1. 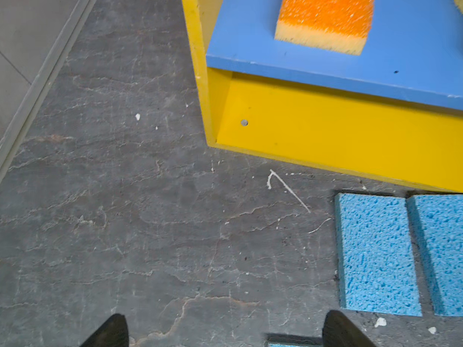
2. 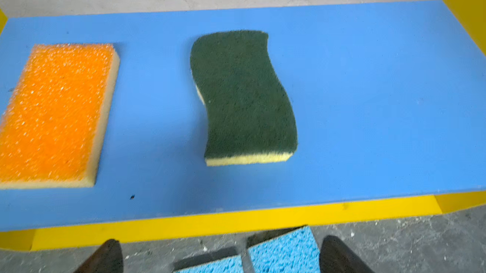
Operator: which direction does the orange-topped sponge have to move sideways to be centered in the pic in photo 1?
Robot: left
